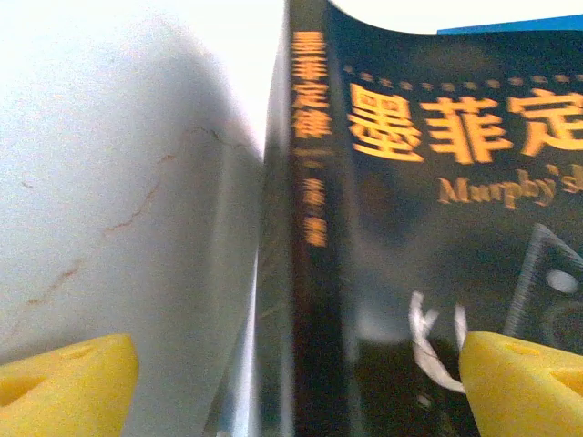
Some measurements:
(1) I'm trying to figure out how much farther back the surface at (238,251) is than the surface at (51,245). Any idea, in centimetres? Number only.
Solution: 11.1
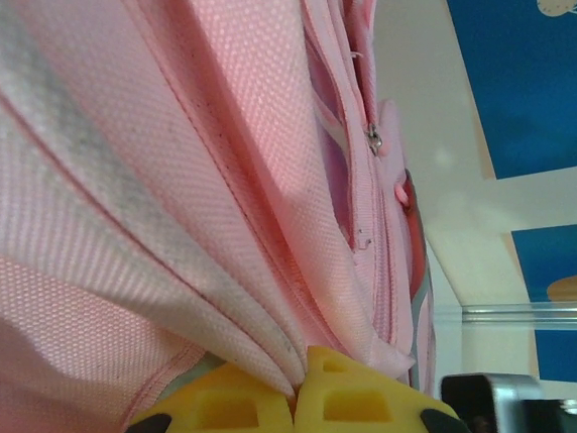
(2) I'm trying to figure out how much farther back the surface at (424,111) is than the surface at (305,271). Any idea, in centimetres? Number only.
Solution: 39.0
